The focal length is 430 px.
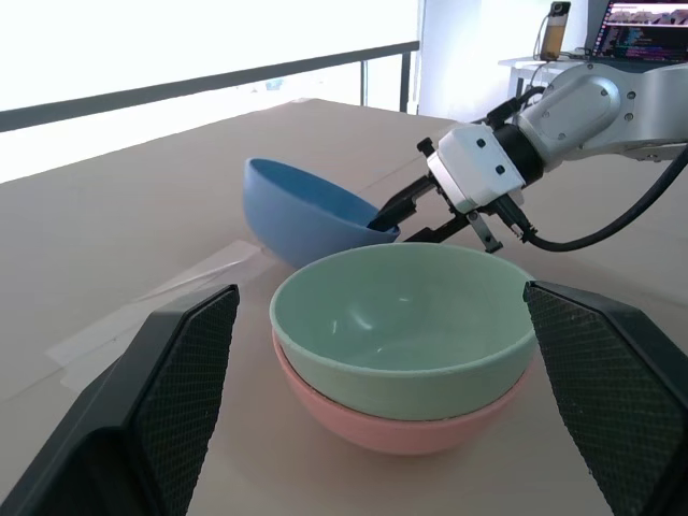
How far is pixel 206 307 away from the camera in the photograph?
0.083 metres

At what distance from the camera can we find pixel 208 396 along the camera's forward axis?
81mm

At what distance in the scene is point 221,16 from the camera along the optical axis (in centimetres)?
95.4

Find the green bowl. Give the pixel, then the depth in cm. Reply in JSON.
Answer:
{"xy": [402, 324], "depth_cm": 28.8}

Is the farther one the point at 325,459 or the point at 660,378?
the point at 325,459

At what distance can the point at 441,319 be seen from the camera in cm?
28.0

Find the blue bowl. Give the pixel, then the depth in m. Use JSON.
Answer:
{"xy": [307, 214], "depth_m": 0.296}

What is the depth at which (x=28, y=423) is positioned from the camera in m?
0.255

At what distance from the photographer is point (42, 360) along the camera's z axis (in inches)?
11.78

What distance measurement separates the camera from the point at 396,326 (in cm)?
28.8

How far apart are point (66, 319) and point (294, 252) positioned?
0.639ft

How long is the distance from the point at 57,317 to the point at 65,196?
27.9 cm

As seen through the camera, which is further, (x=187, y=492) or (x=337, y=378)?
(x=337, y=378)

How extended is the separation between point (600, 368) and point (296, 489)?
0.183 meters

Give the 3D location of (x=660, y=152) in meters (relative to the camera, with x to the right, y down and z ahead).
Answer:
(0.220, -0.075, 0.290)

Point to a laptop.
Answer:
(645, 28)

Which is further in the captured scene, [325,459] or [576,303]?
[325,459]

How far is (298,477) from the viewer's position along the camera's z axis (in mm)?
216

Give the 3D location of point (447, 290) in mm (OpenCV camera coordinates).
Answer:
(69, 21, 280)

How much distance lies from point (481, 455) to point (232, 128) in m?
0.732
